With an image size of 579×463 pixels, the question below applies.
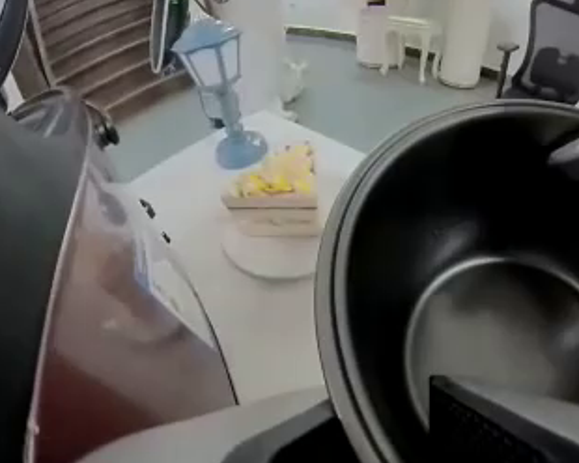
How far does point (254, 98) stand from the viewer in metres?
1.413

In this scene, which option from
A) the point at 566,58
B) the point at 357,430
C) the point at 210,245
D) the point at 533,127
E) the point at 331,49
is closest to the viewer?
the point at 357,430

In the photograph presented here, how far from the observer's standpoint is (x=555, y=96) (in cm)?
105.1

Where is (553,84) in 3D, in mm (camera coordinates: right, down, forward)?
(1445, -920, 1035)

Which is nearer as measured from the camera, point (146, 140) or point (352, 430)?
point (352, 430)

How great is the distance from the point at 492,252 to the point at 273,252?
197mm

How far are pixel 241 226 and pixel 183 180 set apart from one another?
0.562 feet

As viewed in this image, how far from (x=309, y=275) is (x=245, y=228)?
0.270 feet

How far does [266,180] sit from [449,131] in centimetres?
15.9

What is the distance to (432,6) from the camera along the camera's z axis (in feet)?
5.294

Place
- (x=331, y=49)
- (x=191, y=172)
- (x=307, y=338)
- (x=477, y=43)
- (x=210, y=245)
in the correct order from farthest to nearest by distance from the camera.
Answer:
(x=331, y=49), (x=477, y=43), (x=191, y=172), (x=210, y=245), (x=307, y=338)

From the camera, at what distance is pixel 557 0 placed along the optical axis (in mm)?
793

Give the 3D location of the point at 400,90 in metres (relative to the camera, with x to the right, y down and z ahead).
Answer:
(0.690, -0.978, 1.690)

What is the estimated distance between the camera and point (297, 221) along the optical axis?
10.66 inches

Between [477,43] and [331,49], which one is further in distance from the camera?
[331,49]

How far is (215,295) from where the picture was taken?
271 mm

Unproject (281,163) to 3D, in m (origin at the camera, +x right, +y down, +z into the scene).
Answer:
(-0.009, -0.061, 0.260)

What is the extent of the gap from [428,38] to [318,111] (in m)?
0.867

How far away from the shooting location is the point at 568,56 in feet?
2.928

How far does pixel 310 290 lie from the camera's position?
9.82 inches

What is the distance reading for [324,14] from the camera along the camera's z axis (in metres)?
2.698

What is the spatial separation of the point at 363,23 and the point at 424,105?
0.909 meters

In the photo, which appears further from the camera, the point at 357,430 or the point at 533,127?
the point at 533,127
